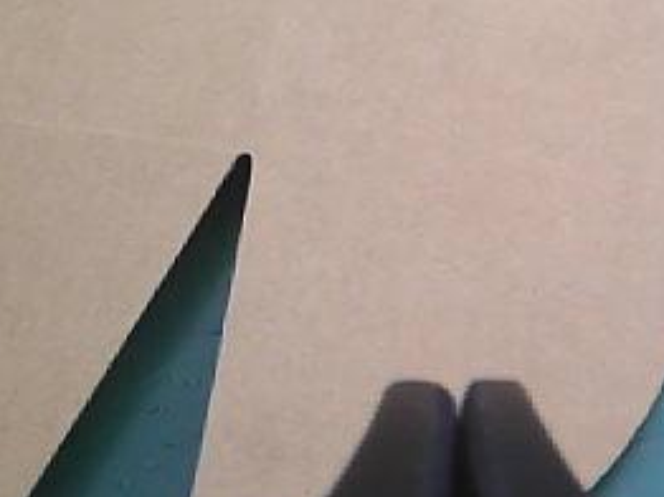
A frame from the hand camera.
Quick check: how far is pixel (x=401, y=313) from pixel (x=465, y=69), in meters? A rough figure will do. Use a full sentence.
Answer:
As the crow flies, pixel (x=401, y=313) to pixel (x=465, y=69) is 0.06m.
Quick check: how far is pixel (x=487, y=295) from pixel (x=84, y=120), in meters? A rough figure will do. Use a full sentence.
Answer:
As the crow flies, pixel (x=487, y=295) to pixel (x=84, y=120) is 0.10m.
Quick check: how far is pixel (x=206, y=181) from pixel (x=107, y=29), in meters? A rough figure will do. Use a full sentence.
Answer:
As the crow flies, pixel (x=206, y=181) to pixel (x=107, y=29) is 0.05m.
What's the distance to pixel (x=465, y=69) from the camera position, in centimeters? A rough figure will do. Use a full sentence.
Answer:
Pixel (x=465, y=69) is at a depth of 29cm.
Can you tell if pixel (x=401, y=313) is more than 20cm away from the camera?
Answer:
Yes
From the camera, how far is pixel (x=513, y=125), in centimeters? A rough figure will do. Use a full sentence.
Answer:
The distance from the camera to pixel (x=513, y=125) is 28cm.
